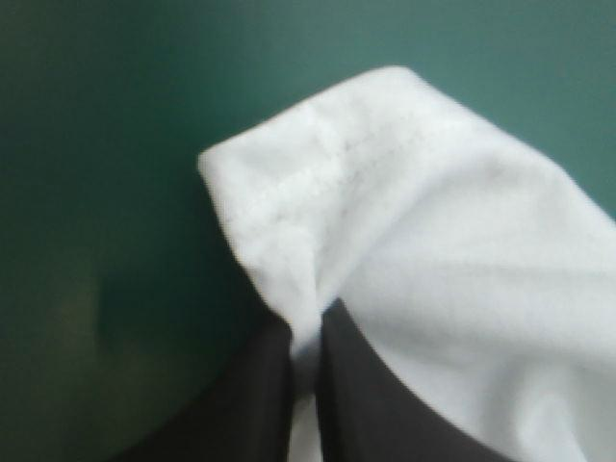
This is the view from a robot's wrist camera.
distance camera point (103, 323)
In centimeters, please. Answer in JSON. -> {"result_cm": 12.5}
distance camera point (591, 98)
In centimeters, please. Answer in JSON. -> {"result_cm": 12.2}
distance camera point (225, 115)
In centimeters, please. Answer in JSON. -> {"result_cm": 12.0}
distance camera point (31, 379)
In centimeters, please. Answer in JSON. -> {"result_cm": 12.6}
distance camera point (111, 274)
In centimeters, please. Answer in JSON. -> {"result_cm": 12.3}
